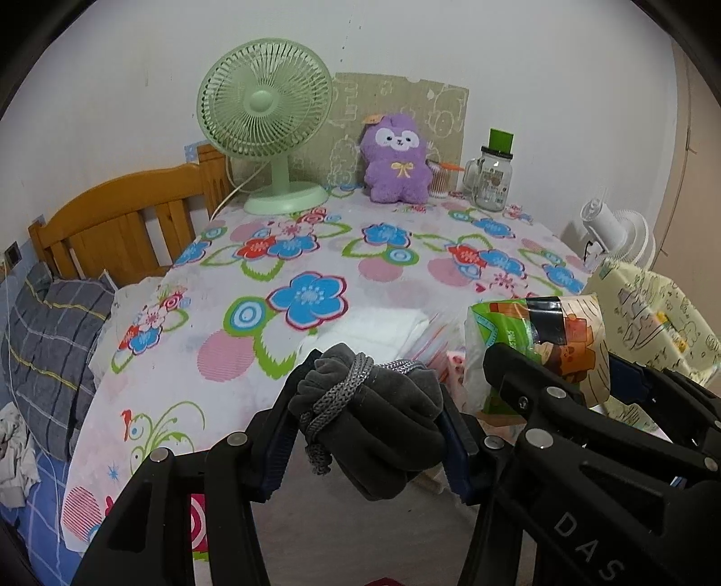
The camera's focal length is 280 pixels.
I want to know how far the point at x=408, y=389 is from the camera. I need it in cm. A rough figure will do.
10 centimetres, roughly.
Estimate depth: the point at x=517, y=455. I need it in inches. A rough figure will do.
2 inches.
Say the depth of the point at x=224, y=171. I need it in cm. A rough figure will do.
The depth is 51 centimetres.
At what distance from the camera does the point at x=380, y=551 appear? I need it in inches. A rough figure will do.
I'd say 4 inches.
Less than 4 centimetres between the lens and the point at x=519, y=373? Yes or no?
no
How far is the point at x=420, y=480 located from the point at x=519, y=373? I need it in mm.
Roughly 102 millimetres.
